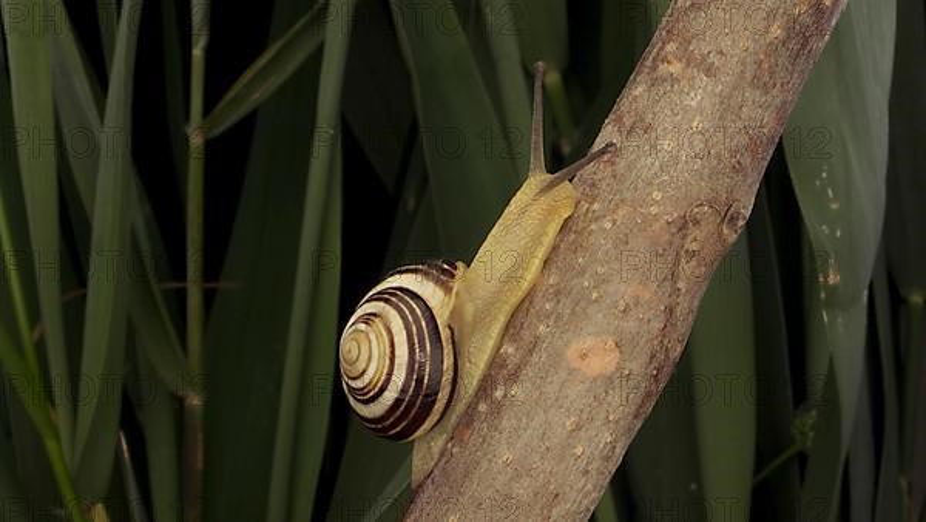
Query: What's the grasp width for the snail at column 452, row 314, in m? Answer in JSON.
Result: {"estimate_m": 0.015}
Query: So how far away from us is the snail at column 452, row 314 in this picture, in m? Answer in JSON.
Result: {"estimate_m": 0.203}
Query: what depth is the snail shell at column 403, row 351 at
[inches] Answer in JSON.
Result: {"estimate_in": 7.8}
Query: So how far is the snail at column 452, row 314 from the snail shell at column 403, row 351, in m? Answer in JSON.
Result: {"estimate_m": 0.008}
